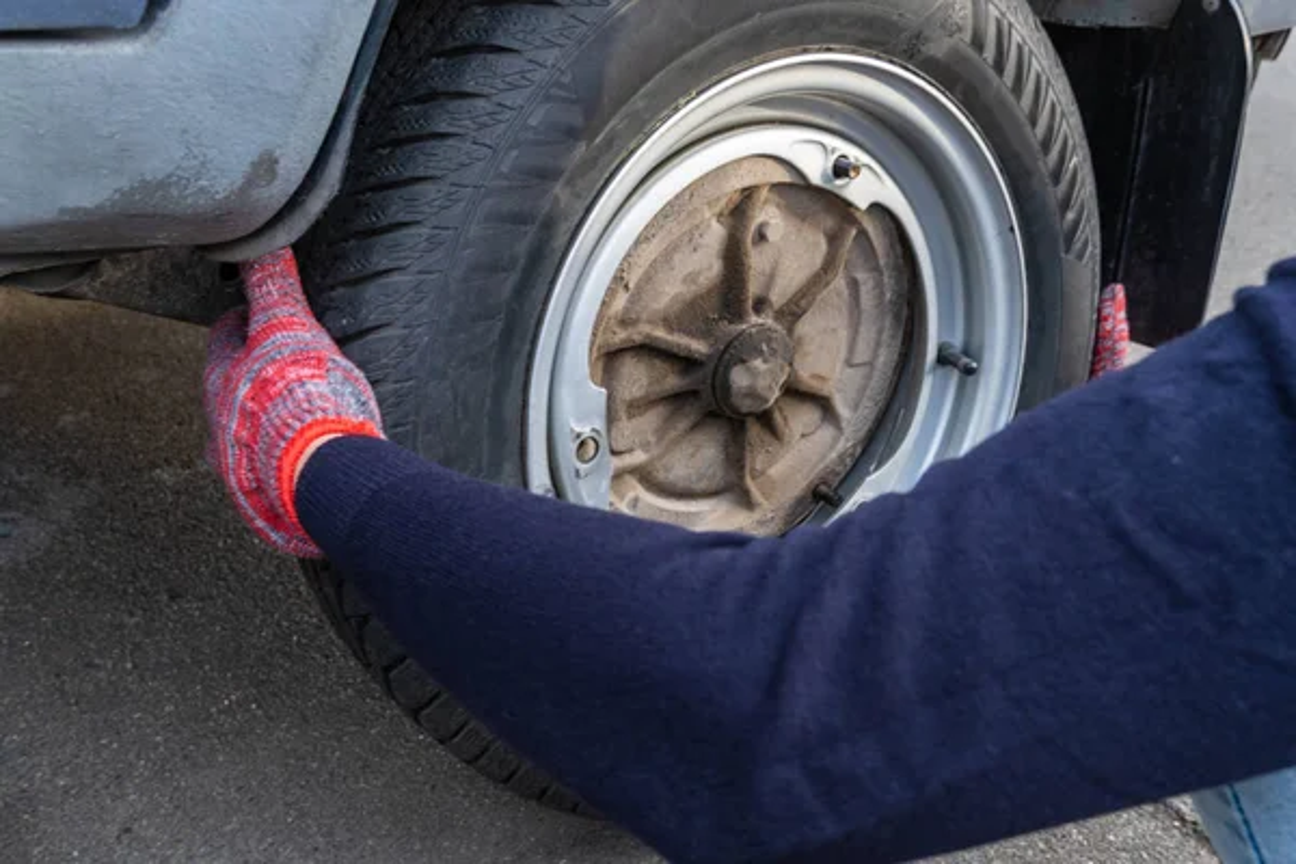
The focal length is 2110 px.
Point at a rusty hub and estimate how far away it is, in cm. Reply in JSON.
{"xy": [750, 348], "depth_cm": 138.0}
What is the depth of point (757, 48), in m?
1.237
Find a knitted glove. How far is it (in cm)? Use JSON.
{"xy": [277, 400], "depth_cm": 108.5}
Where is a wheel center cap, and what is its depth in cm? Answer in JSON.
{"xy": [752, 370], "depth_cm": 138.3}
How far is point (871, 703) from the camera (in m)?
0.907
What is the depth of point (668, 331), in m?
1.352
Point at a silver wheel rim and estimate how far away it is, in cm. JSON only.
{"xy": [893, 176], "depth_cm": 142.1}
